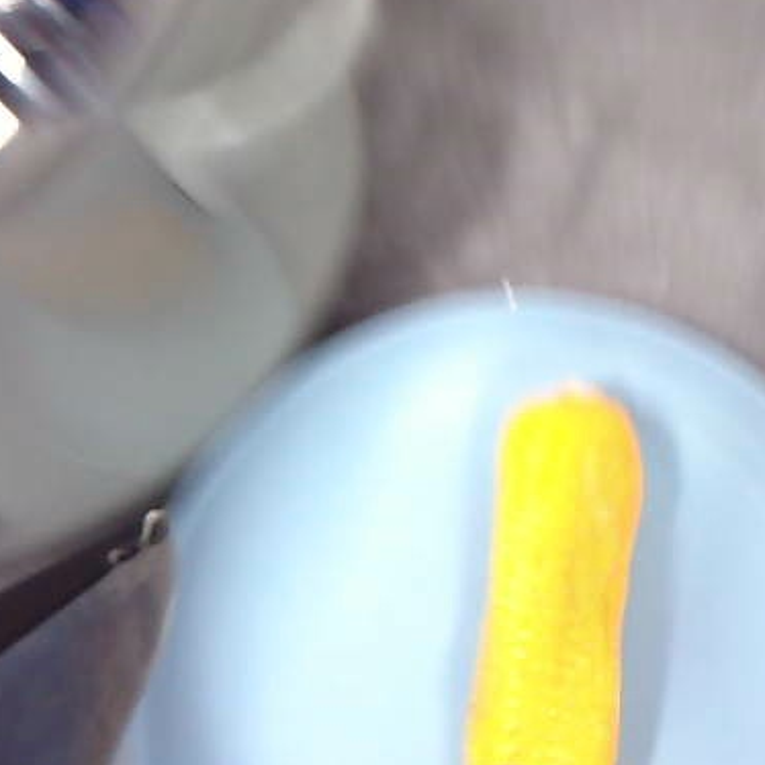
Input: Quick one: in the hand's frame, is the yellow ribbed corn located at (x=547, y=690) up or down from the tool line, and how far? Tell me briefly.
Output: Estimate: 8.0 cm down.
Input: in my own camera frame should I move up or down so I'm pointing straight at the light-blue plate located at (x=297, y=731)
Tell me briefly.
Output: In the picture, down.
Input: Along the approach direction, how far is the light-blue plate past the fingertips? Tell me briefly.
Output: Roughly 8.4 cm.
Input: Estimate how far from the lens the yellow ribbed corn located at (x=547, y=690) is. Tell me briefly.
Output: Approximately 22.0 cm.
